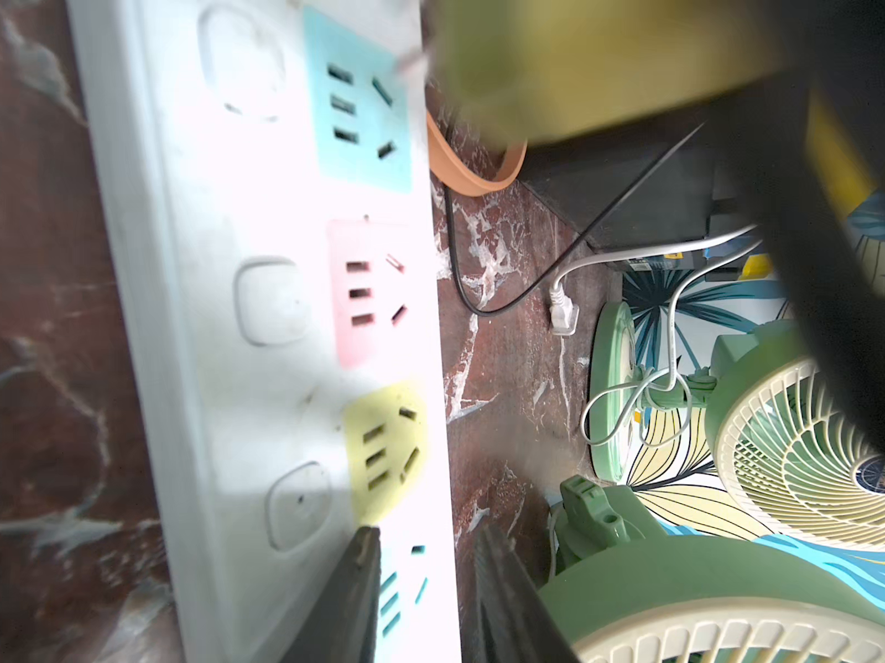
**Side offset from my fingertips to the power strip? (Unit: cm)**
left by 3.2 cm

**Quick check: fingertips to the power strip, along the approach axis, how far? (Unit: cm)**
around 1.9 cm

